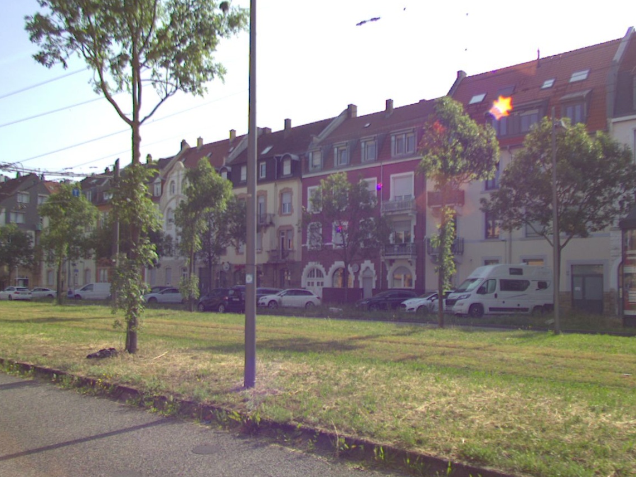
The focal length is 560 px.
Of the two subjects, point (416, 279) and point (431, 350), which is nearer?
point (431, 350)

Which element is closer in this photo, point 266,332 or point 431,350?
point 431,350

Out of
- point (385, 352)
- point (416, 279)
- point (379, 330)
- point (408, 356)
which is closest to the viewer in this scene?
point (408, 356)

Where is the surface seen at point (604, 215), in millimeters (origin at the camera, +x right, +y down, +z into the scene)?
(13974, -1069, 28105)

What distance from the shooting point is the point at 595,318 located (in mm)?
25004

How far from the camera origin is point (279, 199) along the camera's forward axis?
50.8 meters

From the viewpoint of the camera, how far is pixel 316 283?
4772 centimetres

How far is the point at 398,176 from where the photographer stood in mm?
43096

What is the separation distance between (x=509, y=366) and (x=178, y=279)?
53.6 m

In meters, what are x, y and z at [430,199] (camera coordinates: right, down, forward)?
(7.89, -2.64, 40.07)

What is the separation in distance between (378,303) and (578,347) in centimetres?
1993

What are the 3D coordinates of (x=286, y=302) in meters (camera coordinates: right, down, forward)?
(-2.04, 4.02, 35.60)

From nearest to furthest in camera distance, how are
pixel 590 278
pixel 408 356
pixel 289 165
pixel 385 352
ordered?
pixel 408 356 → pixel 385 352 → pixel 590 278 → pixel 289 165

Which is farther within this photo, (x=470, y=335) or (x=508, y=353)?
(x=470, y=335)

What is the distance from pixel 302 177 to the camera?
49.2m

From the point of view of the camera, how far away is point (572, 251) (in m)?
35.0

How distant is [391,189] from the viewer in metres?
43.4

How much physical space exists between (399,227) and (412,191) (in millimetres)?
2774

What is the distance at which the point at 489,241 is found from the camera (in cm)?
3831

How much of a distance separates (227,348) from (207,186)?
15.6m

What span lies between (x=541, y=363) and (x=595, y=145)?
1949cm

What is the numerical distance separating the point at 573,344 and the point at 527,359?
4.00 m

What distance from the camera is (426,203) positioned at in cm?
4144
